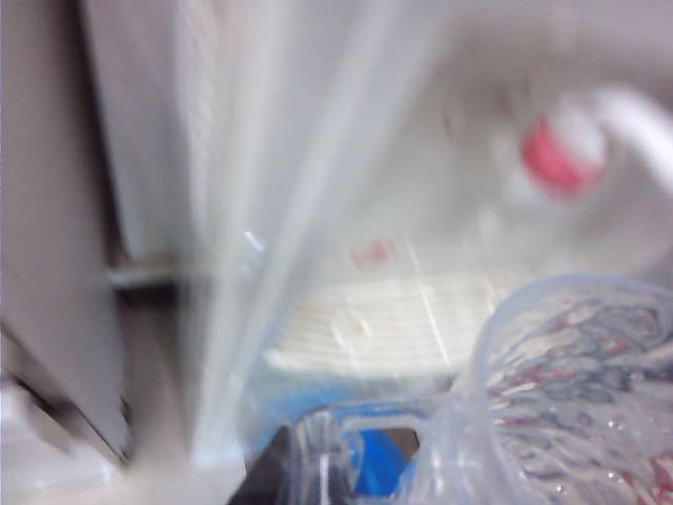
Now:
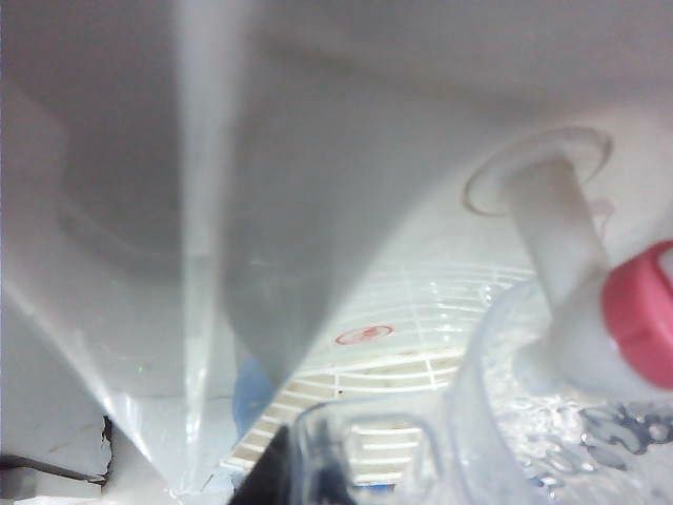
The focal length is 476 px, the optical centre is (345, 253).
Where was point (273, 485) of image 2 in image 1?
on the gripper
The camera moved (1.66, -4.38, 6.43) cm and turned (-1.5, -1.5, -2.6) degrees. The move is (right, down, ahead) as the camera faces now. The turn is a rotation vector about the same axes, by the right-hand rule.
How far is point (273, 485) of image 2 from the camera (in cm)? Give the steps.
Match in image 1: it moves with the camera, so can't triangulate
Estimated depth ≈ 7.9 cm
